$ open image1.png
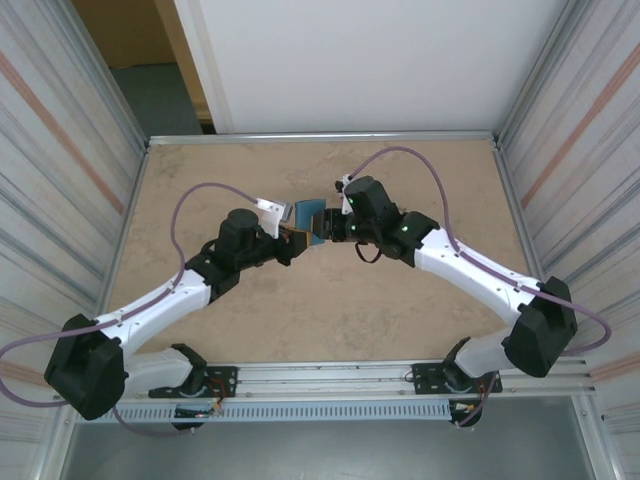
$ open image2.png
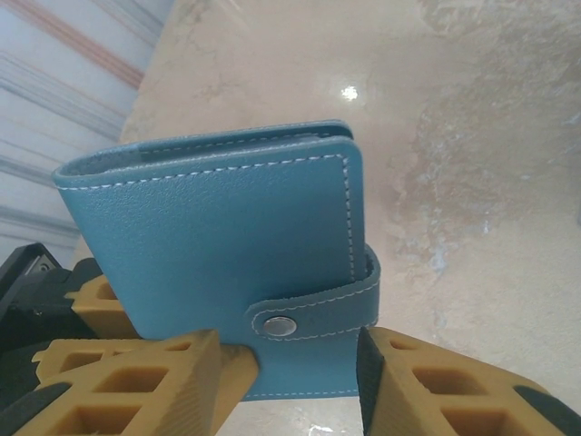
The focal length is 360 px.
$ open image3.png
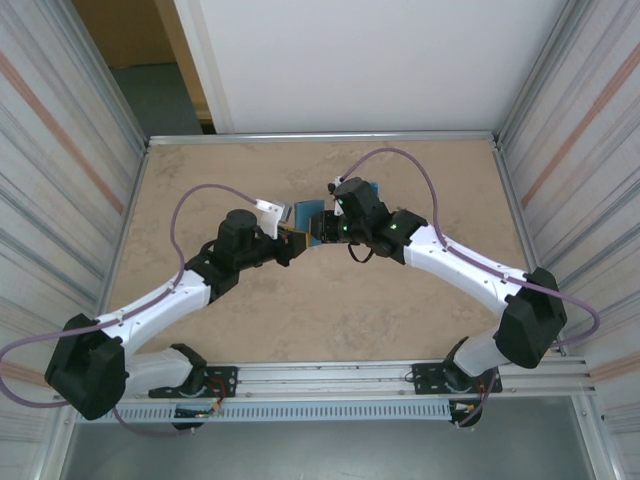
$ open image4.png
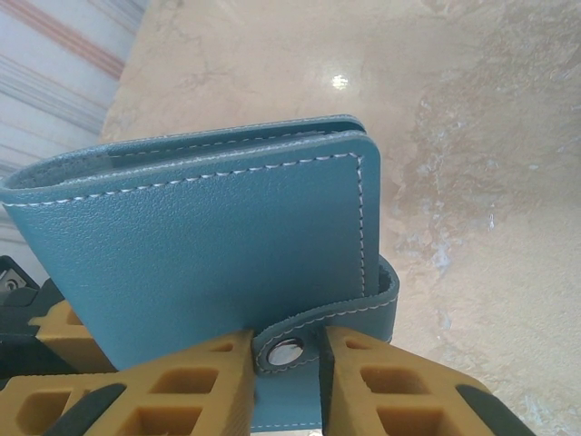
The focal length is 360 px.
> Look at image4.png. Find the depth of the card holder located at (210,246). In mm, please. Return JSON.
{"answer_mm": 72}
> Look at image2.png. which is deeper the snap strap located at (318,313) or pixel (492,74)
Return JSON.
{"answer": "pixel (492,74)"}
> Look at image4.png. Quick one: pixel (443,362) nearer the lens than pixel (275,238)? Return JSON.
{"answer": false}
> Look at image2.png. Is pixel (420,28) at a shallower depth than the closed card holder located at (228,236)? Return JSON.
{"answer": false}
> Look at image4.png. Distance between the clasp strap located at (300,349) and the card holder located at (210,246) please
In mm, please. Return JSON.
{"answer_mm": 38}
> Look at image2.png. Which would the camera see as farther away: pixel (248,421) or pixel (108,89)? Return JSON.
{"answer": "pixel (108,89)"}
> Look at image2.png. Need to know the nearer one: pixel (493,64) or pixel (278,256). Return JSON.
{"answer": "pixel (278,256)"}
